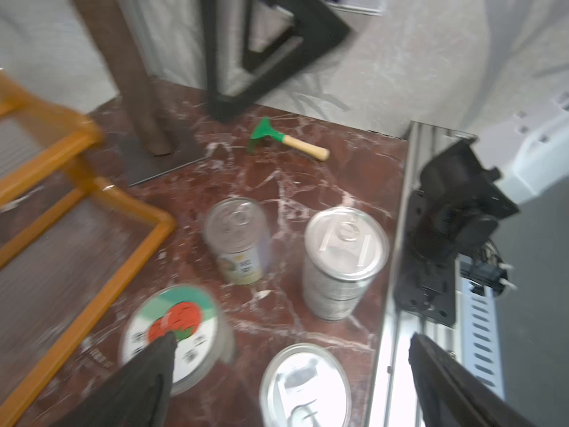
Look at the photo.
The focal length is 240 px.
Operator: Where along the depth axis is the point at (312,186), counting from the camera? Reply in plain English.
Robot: 43.2 cm, roughly.
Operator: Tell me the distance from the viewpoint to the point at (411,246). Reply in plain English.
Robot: It's 33.9 cm away.
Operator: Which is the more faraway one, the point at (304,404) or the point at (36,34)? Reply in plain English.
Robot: The point at (36,34) is more distant.
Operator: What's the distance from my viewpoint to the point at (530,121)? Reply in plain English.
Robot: I'd estimate 20.6 cm.
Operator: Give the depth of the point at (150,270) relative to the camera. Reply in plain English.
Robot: I'd estimate 33.9 cm.
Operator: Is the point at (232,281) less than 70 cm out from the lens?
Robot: yes
